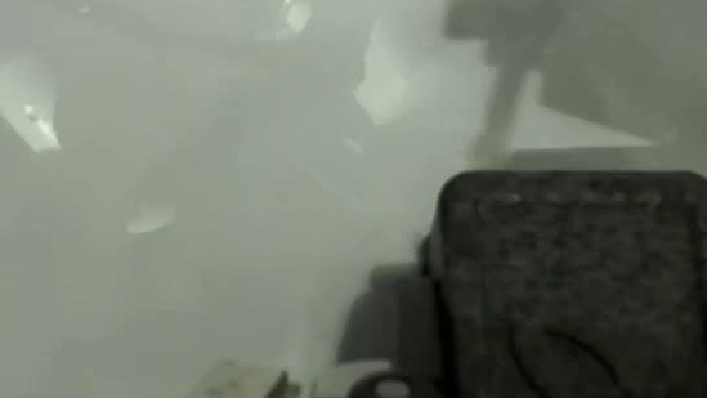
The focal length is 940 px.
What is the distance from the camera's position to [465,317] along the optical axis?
145mm

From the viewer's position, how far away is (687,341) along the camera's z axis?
0.470 ft

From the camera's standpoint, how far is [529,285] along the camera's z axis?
0.148 m

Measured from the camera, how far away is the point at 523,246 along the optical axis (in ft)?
0.500

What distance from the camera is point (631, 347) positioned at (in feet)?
0.467

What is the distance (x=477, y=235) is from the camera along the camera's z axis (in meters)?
0.153

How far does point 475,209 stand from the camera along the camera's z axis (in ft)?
0.513

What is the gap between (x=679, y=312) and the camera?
0.146 m
